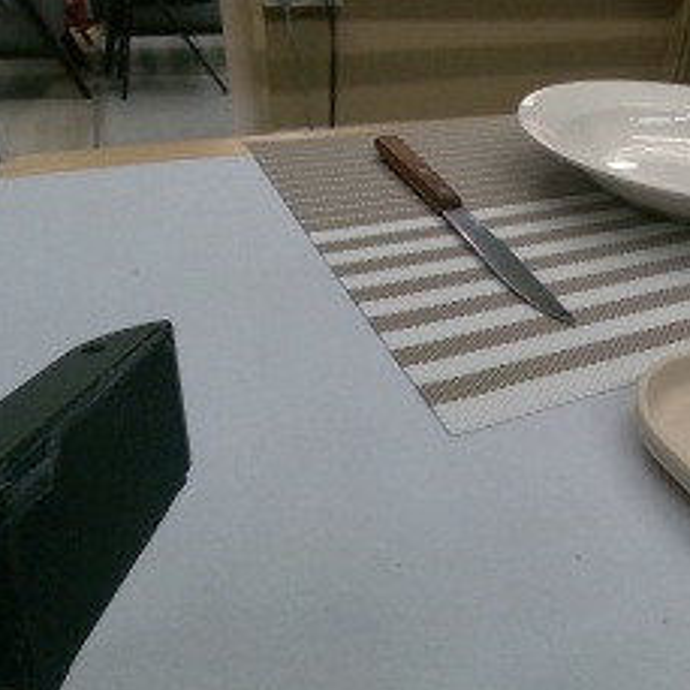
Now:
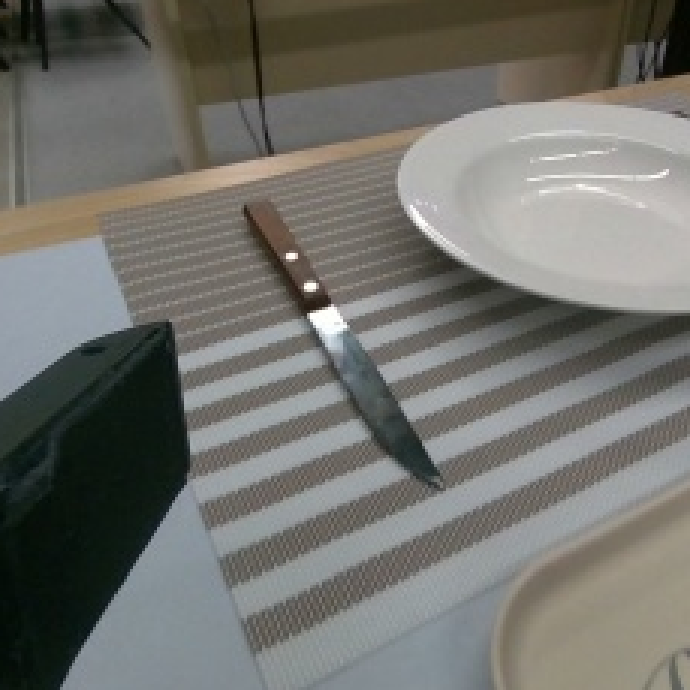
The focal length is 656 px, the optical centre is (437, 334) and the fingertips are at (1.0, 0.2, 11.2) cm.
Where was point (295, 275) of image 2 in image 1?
[429, 184]
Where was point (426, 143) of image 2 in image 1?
[538, 96]
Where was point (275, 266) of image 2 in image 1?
[407, 182]
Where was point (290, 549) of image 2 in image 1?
[450, 350]
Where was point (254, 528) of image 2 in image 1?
[417, 335]
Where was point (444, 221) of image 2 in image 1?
[560, 143]
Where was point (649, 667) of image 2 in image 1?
out of view
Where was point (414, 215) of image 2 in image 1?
[535, 136]
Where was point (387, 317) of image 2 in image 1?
[510, 221]
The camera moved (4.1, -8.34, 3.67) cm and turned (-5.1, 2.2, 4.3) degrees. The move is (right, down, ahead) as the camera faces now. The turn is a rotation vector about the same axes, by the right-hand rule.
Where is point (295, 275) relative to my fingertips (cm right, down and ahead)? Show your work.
In image 1: (429, 184)
Lens distortion: small
With the camera's turn undone = (429, 184) rotated by (5.1, -2.2, -4.3) degrees = (390, 123)
Parallax in y = 123 - 275 = -152 px
Pixels from centre = 123 - 334 = -211 px
Depth = (focal length × move down - pixels from centre × move ahead) / parallax = (656 × (-8.34) - (-211) × 3.67) / (-152) = (-5471.04 - (-774.37)) / (-152) = -4696.67 / (-152) = 30.9 cm
Right of the camera = (x - centre x) × depth / focal length = (295 - 437) × 30.9 / 656 = -6.7 cm
Down from the camera = (y - centre y) × depth / focal length = (275 - 334) × 30.9 / 656 = -2.8 cm
From the fingertips = (right, down, depth) - fingertips = (-6.7, -2.8, 30.9) - (1.0, 0.2, 11.2) = (-7.7, -3.0, 19.7) cm
Would the fingertips close on that exact spot? no
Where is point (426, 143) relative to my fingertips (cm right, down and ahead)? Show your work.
In image 1: (538, 96)
Lens distortion: small
With the camera's turn undone = (538, 96) rotated by (5.1, -2.2, -4.3) degrees = (495, 23)
Parallax in y = 23 - 143 = -120 px
Pixels from centre = 23 - 334 = -311 px
Depth = (focal length × move down - pixels from centre × move ahead) / parallax = (656 × (-8.34) - (-311) × 3.67) / (-120) = (-5471.04 - (-1141.37)) / (-120) = -4329.67 / (-120) = 36.1 cm
Right of the camera = (x - centre x) × depth / focal length = (426 - 437) × 36.1 / 656 = -0.6 cm
Down from the camera = (y - centre y) × depth / focal length = (143 - 334) × 36.1 / 656 = -10.5 cm
From the fingertips = (right, down, depth) - fingertips = (-0.6, -10.5, 36.1) - (1.0, 0.2, 11.2) = (-1.6, -10.7, 24.9) cm
Would the fingertips close on that exact spot? no
